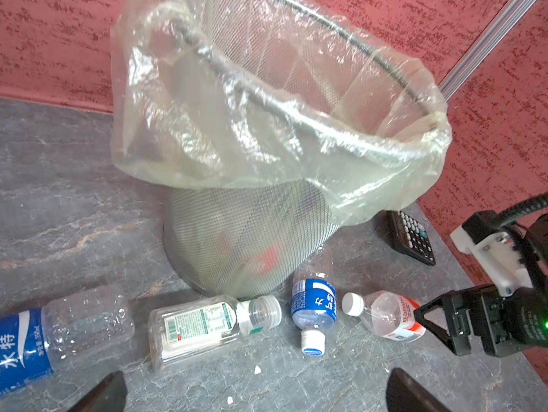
How far must I push the gripper forward so the fingertips line up with the squarish white-label bottle at (x=204, y=326)? Give it in m.
=> 0.157
how far in front of the tool tip is the small blue-label bottle at (x=313, y=305), along the approach
Give it in m.
=> 0.218
which way to nudge the arm for the large blue-label bottle at (x=9, y=351), left or right
=> left
Which way, and how far, should the hand shift sideways to be centered on the squarish white-label bottle at (x=204, y=326)? Give it in m.
=> 0.054 left
Does the small blue-label bottle at (x=313, y=305) sit on the left-hand side of the gripper in this picture? True or false?
=> false
What advance is still needed to bring the fingertips level with the large blue-label bottle at (x=9, y=351)? Give it in m.
=> 0.097
